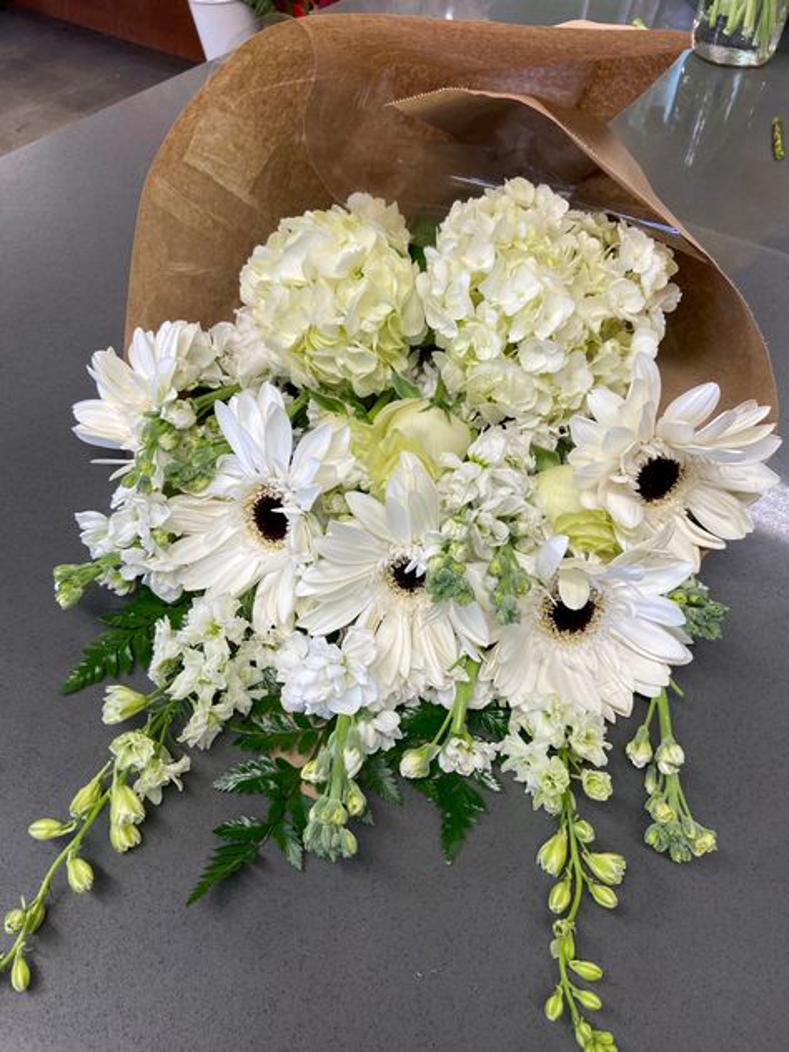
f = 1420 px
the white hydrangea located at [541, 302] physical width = 13.7 cm
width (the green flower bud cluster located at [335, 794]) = 3.4 cm
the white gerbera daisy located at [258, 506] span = 11.2 cm
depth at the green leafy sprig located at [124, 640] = 82.2 cm
